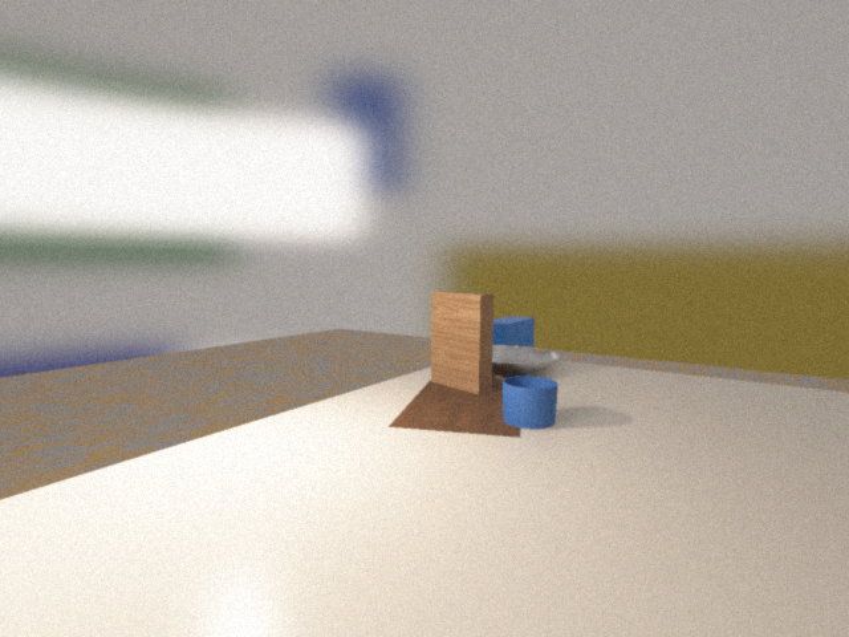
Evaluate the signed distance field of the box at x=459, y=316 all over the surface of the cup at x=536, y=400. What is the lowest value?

Approximately 138 millimeters.

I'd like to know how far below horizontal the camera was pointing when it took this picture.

Approximately 6 deg.

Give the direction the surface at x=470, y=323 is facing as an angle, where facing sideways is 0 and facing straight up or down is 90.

Approximately 0 deg.

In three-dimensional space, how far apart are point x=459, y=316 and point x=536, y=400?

Approximately 306 millimeters.

